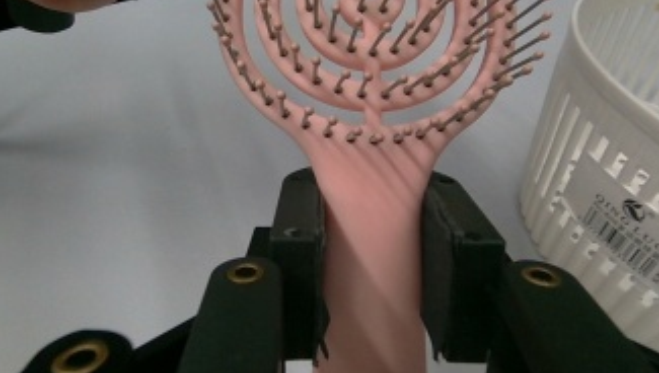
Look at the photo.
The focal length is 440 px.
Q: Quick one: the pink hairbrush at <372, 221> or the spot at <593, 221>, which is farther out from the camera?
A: spot at <593, 221>
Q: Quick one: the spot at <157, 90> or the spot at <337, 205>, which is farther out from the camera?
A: spot at <157, 90>
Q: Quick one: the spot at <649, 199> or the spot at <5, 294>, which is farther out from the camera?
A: spot at <5, 294>
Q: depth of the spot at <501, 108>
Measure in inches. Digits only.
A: 11.1
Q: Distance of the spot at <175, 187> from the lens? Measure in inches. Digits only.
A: 10.1
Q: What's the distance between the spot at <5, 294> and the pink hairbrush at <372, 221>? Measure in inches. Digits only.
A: 8.9
